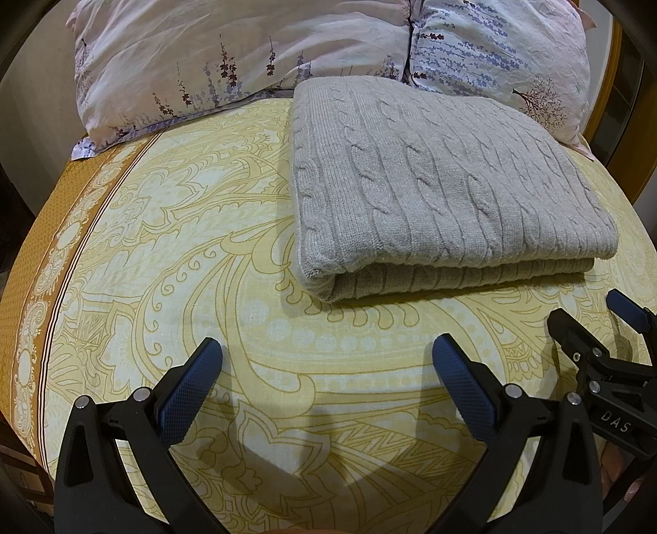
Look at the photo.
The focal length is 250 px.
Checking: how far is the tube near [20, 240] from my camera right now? Not in the image
